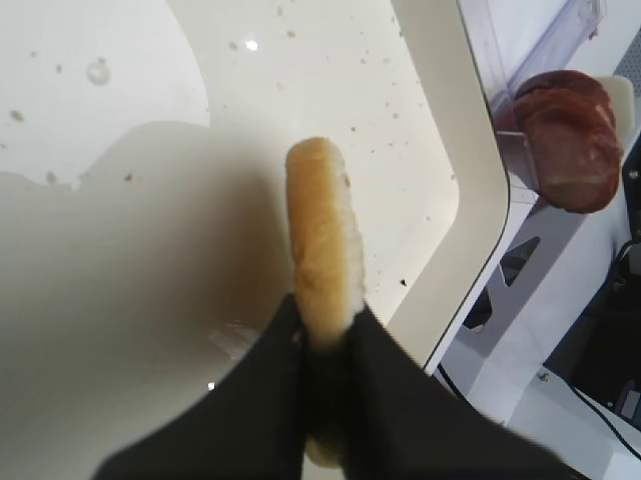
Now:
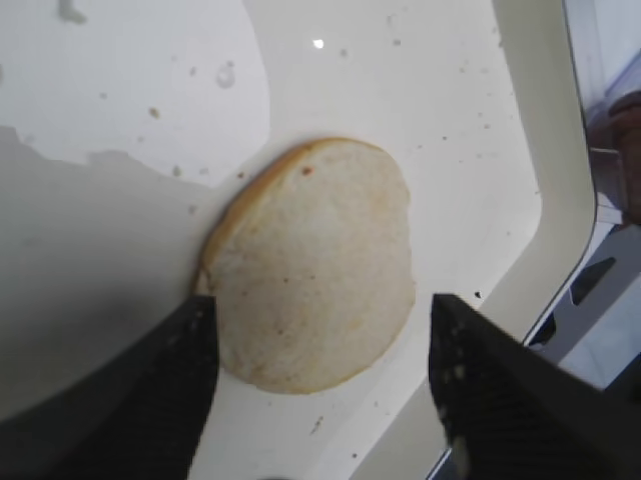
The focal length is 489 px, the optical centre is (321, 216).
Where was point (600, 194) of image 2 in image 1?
[512, 175]
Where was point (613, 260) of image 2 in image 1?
[538, 239]
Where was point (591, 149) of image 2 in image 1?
[498, 132]
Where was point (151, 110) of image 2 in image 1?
[13, 113]
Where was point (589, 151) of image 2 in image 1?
[496, 134]
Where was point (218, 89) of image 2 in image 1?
[93, 87]
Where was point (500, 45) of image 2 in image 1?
[400, 34]
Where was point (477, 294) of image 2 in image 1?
[403, 282]
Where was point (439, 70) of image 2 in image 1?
[339, 61]
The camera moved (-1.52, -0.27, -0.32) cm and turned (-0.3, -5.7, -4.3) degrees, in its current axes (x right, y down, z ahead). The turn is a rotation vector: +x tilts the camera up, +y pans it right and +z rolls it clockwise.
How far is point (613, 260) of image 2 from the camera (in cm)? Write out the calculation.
In image 1: (538, 239)
Lens distortion: small
Without the rotation = (538, 239) rotated by (0.3, 5.7, 4.3) degrees = (597, 256)
Parallax in x = 597 - 613 = -16 px
Pixels from centre = 597 - 321 = 276 px
Depth = (focal length × move right - pixels from centre × move ahead) / parallax = (489 × (-1.52) - 276 × (-0.32)) / (-16) = (-743.28 - (-88.32)) / (-16) = -654.96 / (-16) = 40.9 cm
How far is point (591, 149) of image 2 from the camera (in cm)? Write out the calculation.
In image 1: (498, 132)
Lens distortion: small
Without the rotation = (498, 132) rotated by (0.3, 5.7, 4.3) degrees = (562, 142)
Parallax in x = 562 - 591 = -29 px
Pixels from centre = 562 - 321 = 241 px
Depth = (focal length × move right - pixels from centre × move ahead) / parallax = (489 × (-1.52) - 241 × (-0.32)) / (-29) = (-743.28 - (-77.12)) / (-29) = -666.16 / (-29) = 23.0 cm
